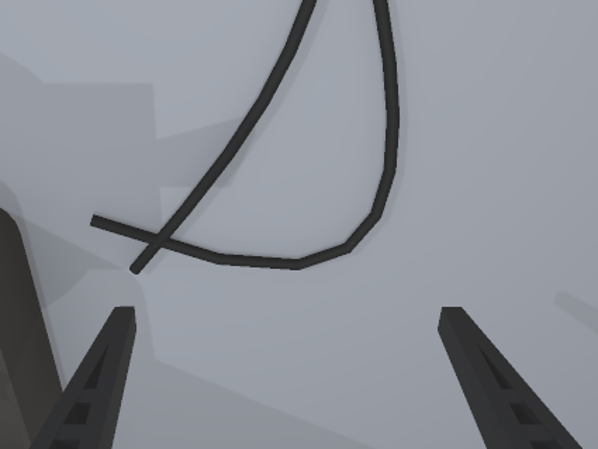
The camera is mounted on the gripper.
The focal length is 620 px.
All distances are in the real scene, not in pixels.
line length the point at column 227, row 165 to the point at column 439, row 382	176 mm
the point at column 422, row 144-the point at column 439, row 382 closer to camera	the point at column 422, row 144
the point at column 227, row 165 camera distance	263 mm
camera-to-point at column 532, row 75 distance	265 mm
nearer item, the point at column 276, row 78 vs the point at column 573, row 365	the point at column 276, row 78
the point at column 276, row 78 → the point at column 422, row 144 length	73 mm
